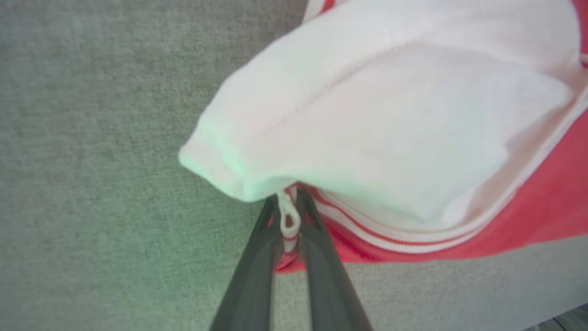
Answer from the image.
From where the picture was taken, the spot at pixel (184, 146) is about 79 mm away.
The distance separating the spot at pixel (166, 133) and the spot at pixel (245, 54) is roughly 37 mm.
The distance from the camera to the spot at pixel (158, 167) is 79 mm.
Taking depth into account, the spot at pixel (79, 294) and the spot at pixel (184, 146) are 81 mm apart.
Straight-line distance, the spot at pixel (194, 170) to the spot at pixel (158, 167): 12 mm.
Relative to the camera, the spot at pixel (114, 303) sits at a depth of 92 mm.
